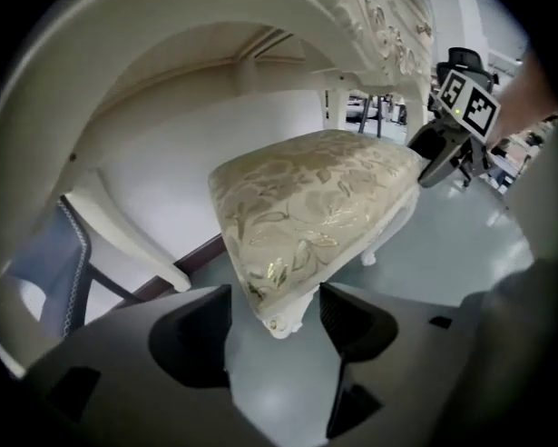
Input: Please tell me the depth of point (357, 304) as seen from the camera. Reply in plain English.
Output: The camera is separated from point (357, 304) by 56 mm.
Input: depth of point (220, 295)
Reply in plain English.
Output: Looking through the camera, point (220, 295) is about 69 mm away.
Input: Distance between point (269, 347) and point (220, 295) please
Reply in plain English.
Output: The direct distance between point (269, 347) and point (220, 295) works out to 402 mm.
